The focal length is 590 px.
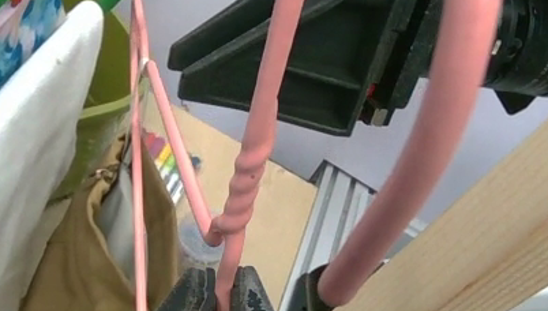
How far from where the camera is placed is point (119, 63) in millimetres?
586

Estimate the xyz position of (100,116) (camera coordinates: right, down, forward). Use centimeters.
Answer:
(-15.0, -3.3, 50.2)

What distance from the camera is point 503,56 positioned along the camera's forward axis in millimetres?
283

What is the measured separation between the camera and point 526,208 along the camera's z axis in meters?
0.11

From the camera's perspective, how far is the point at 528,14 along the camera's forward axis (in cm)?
27.8

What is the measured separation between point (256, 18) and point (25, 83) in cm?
10.4

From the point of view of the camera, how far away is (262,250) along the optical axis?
0.70m

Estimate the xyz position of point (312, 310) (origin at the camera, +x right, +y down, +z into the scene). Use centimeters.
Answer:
(3.6, 14.7, 55.2)

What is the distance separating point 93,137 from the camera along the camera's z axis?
20.69 inches

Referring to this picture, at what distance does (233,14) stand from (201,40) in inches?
0.75

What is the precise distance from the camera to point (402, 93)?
26.7 centimetres

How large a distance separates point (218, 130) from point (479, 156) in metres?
0.35

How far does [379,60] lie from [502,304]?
15.6 centimetres

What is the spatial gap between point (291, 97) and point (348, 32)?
0.04 meters

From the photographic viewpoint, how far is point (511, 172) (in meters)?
0.12

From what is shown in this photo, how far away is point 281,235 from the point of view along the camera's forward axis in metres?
0.73

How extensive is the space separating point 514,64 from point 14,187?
0.23m

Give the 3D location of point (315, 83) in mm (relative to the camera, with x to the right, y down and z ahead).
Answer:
(18, -32, 264)
